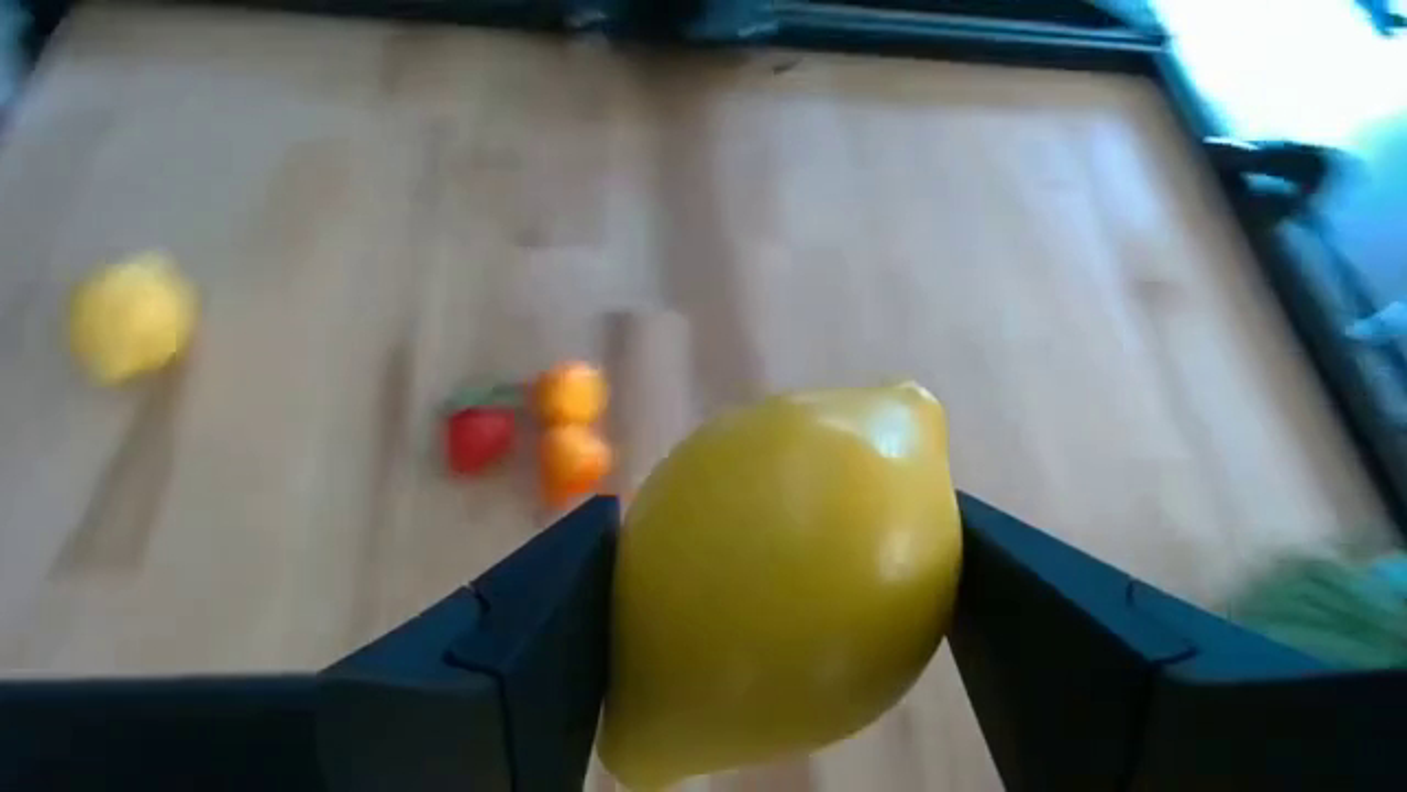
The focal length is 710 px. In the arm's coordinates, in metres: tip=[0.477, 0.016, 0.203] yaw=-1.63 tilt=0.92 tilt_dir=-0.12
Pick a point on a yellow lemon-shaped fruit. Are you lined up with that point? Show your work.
Yellow lemon-shaped fruit: at (781, 577)
Spot straight below the gripper: (786, 515)
Error right in the picture ≈ -0.006 m
Error up in the picture ≈ -0.018 m
Picture right, in the arm's axes = (cos(yaw), sin(yaw)) = (cos(-1.63), sin(-1.63)) = (-0.059, -0.998)
Picture up, in the arm's axes = (-sin(yaw), cos(yaw)) = (0.998, -0.059)
Move = error right * picture right + error up * picture up = -0.006 * (-0.059, -0.998) + (-0.018) * (0.998, -0.059) = (-0.018, 0.007) m
Target = tip + move = (0.477, 0.016) + (-0.018, 0.007) = (0.459, 0.023) m
Distance to move = sqrt((-0.018)^2 + 0.007^2) = 0.019 m
Lined up (within 0.02 m)? 0.019 < 0.02, so yes
